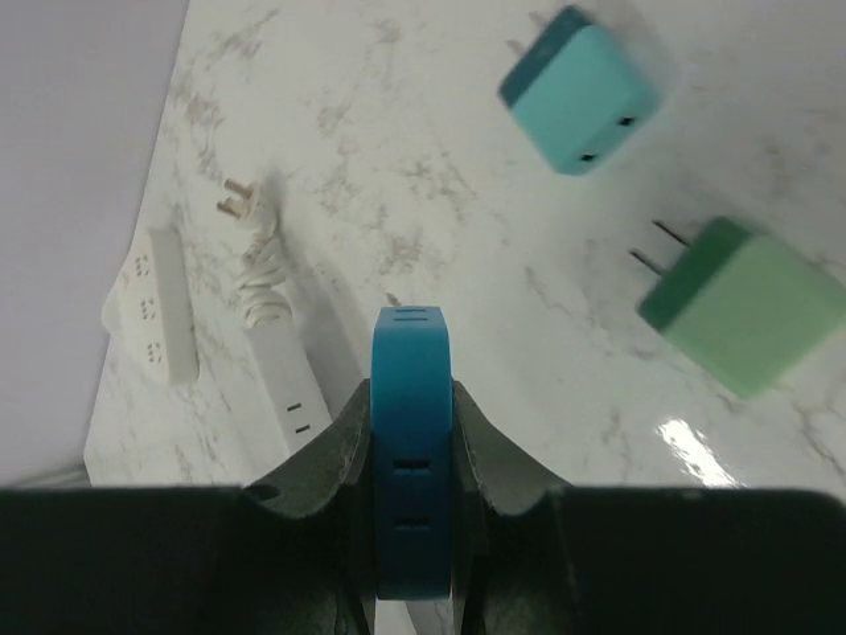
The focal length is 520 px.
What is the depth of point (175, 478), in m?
0.59
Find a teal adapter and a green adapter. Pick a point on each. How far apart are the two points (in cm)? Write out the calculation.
Teal adapter: pixel (578, 90), depth: about 17.9 cm
Green adapter: pixel (747, 308), depth: about 15.1 cm
Offset across the image: about 8.7 cm
Depth offset = 17.9 - 15.1 = 2.8 cm
Distance = sqrt(offset across the image^2 + depth offset^2) = sqrt(8.7^2 + 2.8^2) = 9.1 cm
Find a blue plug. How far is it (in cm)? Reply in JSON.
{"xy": [413, 398], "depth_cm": 10.8}
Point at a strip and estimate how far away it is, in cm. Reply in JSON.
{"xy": [284, 372], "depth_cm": 30.9}
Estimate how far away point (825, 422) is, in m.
0.16
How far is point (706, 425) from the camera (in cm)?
18.7
